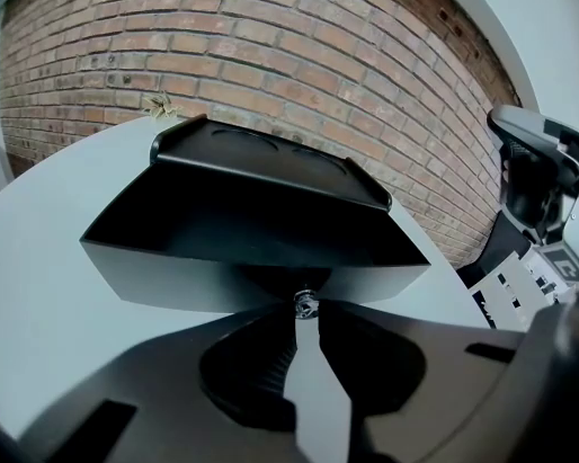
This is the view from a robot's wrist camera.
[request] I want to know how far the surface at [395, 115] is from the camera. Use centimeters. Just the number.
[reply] 38
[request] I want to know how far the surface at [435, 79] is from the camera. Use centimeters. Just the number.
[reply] 28
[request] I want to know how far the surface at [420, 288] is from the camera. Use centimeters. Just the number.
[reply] 20
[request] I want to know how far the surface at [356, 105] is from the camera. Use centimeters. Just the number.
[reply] 37
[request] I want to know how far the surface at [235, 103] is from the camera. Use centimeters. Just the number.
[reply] 37
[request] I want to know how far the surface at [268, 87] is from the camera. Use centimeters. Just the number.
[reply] 34
